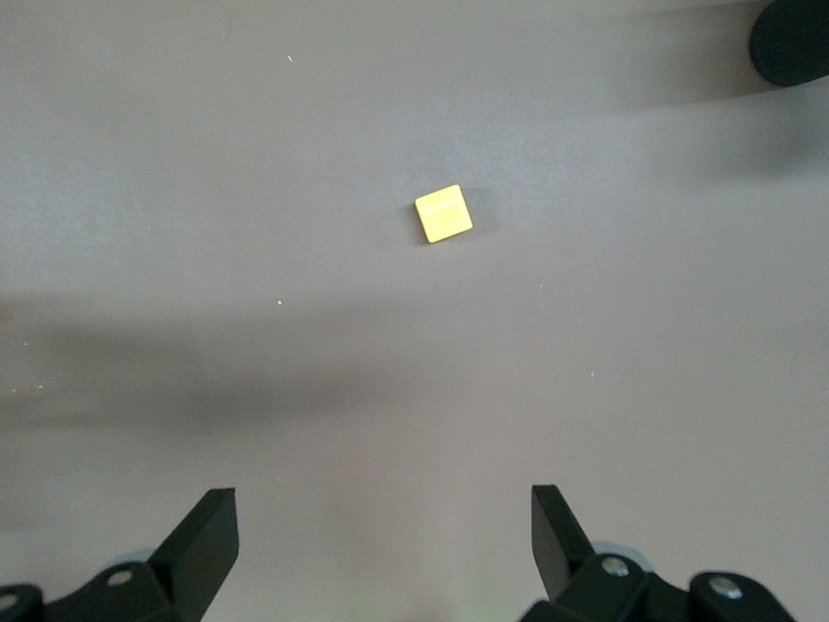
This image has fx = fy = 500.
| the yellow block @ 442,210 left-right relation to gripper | Right. |
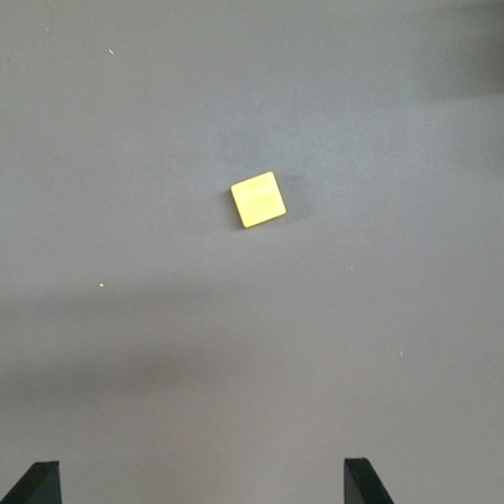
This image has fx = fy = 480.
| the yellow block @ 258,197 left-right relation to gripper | Right. |
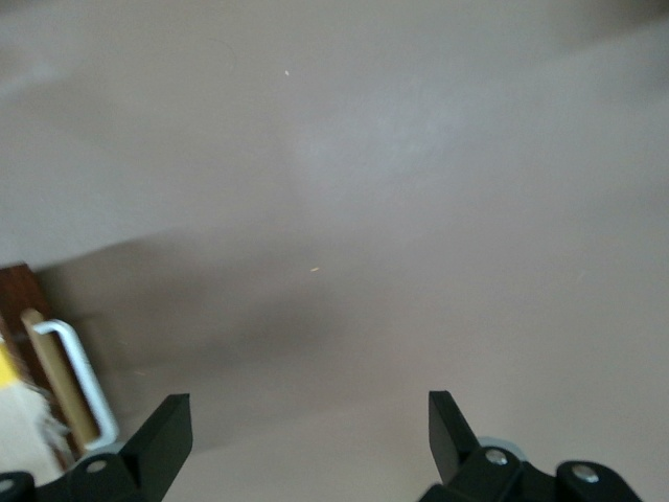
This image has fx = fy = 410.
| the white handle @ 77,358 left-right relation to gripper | Left. |
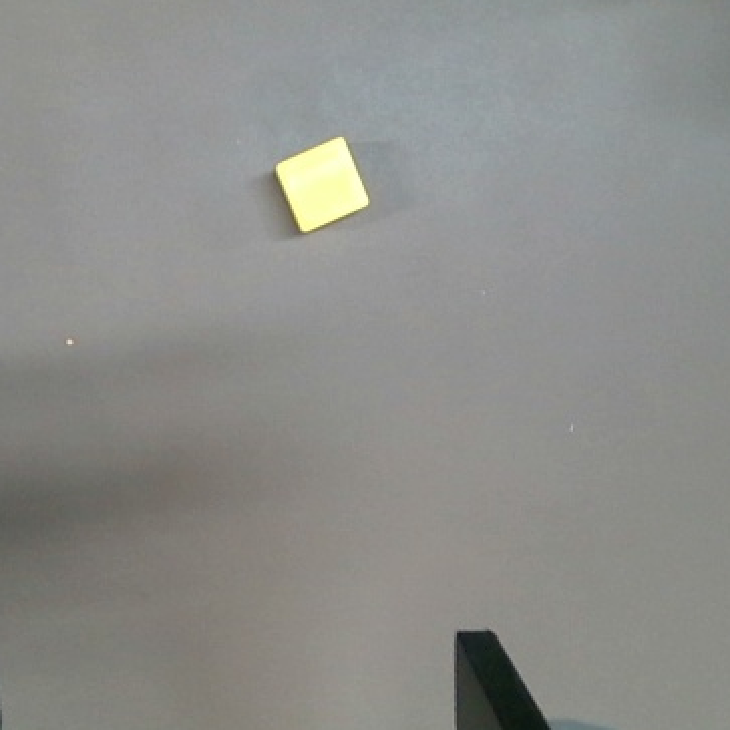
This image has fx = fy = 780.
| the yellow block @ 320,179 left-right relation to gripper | Right. |
